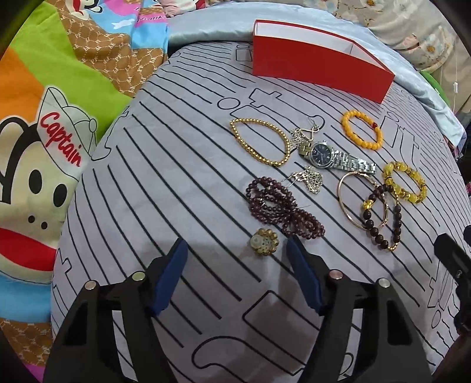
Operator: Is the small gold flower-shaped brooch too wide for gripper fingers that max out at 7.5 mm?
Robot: yes
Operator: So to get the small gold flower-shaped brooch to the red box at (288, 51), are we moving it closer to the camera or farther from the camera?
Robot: farther
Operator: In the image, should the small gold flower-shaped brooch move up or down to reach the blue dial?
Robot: up
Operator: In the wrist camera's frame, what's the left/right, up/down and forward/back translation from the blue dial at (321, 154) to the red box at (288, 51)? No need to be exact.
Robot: left by 7 mm; up by 153 mm; forward by 31 mm
